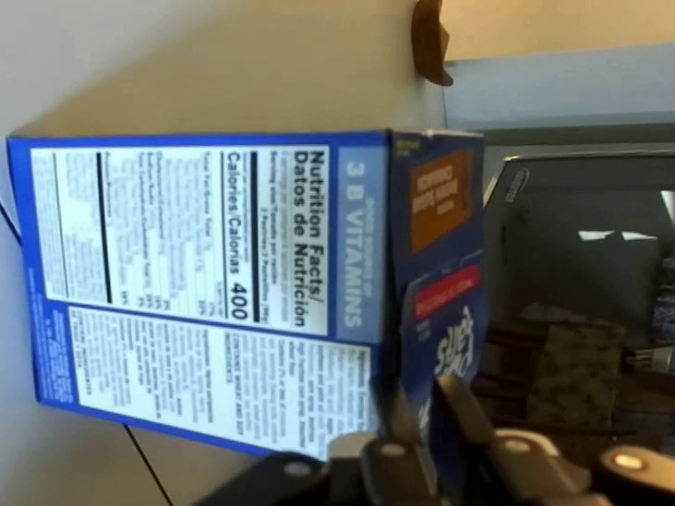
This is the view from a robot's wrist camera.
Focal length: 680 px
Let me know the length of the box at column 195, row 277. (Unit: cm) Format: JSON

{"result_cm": 15.5}

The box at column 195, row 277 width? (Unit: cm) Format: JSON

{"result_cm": 9.2}

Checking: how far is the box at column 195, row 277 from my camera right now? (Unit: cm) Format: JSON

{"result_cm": 19.7}

